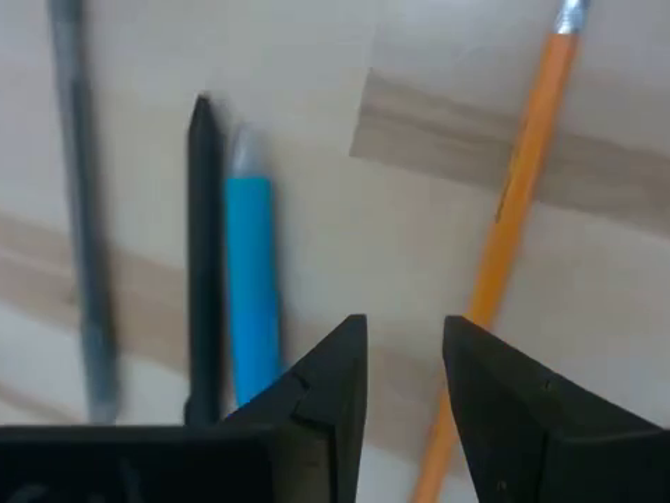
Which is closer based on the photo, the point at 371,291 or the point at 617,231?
the point at 617,231

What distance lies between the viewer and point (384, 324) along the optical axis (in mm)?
140

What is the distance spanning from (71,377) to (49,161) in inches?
3.28

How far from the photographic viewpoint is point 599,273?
119mm

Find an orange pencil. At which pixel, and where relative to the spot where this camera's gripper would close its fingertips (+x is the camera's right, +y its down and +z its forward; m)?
[508, 210], offset (0.030, -0.031, 0.013)

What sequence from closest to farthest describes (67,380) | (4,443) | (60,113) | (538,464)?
(4,443), (538,464), (60,113), (67,380)

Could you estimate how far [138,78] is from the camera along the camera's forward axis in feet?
0.485

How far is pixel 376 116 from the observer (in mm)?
128

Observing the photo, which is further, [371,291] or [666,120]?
[371,291]

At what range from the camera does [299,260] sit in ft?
0.473

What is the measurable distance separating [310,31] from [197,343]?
0.339 feet

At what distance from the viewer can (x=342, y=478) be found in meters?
0.067

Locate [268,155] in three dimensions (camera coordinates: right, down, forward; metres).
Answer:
(-0.020, -0.029, 0.140)

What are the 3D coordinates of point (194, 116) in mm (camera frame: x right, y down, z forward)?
(-42, -41, 140)

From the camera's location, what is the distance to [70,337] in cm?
17.9

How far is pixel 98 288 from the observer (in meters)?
0.167

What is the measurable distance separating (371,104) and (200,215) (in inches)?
2.48

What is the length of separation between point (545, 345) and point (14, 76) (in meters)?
0.194
